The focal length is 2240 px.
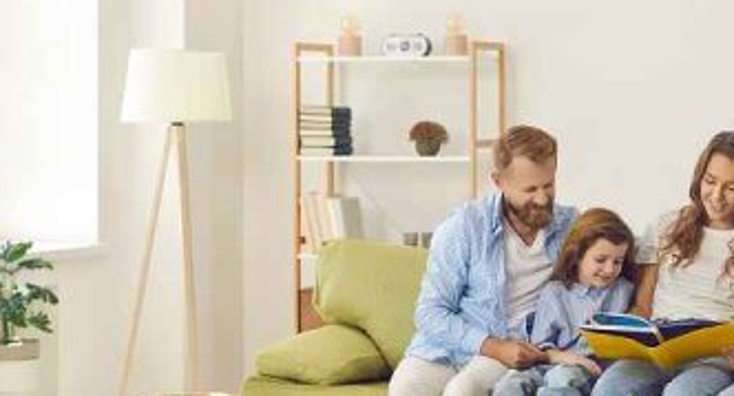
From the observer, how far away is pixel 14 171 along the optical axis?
24.8ft

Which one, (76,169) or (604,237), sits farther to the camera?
(76,169)

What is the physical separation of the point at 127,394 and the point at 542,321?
2347mm

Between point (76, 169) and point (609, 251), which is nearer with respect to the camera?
point (609, 251)

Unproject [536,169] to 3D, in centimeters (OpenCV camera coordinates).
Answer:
(42, -7, 557)

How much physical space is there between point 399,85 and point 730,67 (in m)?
1.19

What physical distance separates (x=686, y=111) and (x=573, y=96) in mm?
395

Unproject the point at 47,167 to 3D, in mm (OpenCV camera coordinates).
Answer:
(-1052, -102, 7527)

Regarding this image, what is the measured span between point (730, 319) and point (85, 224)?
2749 mm

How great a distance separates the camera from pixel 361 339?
5.83 m

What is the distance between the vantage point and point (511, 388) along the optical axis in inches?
211

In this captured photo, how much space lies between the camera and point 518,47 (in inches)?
299

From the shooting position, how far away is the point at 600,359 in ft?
17.8

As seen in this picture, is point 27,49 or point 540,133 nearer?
point 540,133

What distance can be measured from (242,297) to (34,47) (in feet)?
3.91

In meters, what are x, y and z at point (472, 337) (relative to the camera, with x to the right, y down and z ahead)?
(0.26, 0.34, 5.54)

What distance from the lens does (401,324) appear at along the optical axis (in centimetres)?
583

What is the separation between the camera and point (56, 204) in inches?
296

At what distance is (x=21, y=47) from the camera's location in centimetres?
753

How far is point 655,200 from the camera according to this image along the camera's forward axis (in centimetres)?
740

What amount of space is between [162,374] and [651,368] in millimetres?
2740
